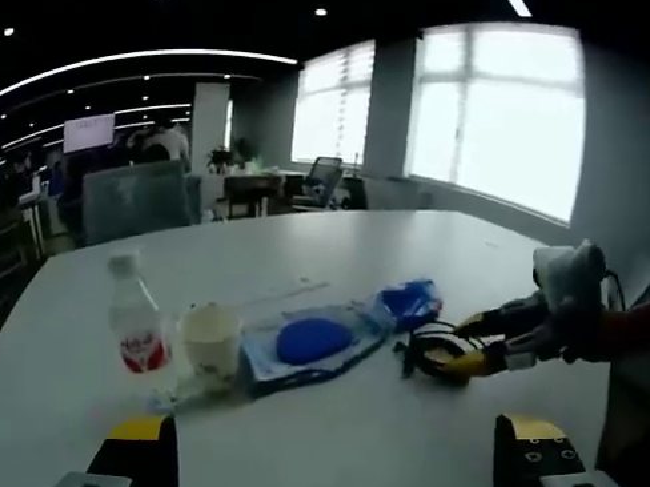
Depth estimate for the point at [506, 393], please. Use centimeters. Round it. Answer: Approximately 27 cm.
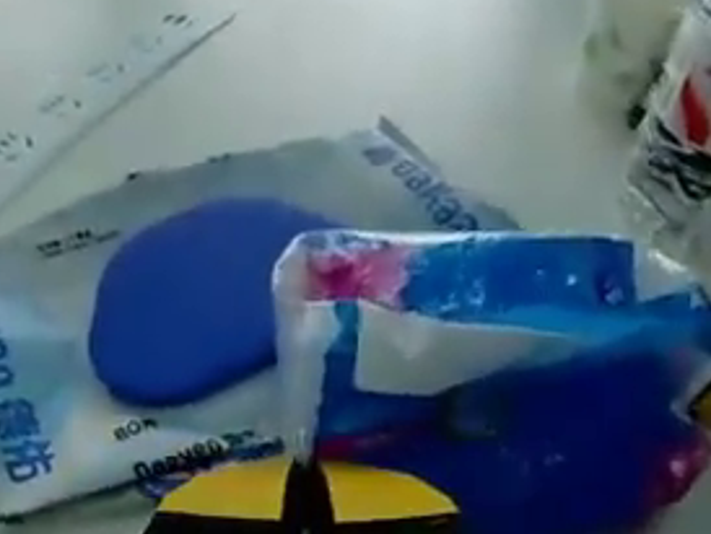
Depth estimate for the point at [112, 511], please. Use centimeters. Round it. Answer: Approximately 15 cm.
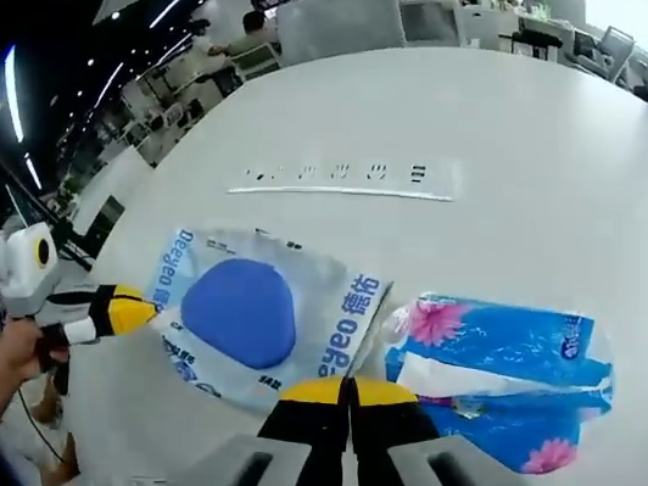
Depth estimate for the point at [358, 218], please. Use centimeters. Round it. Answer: Approximately 24 cm.
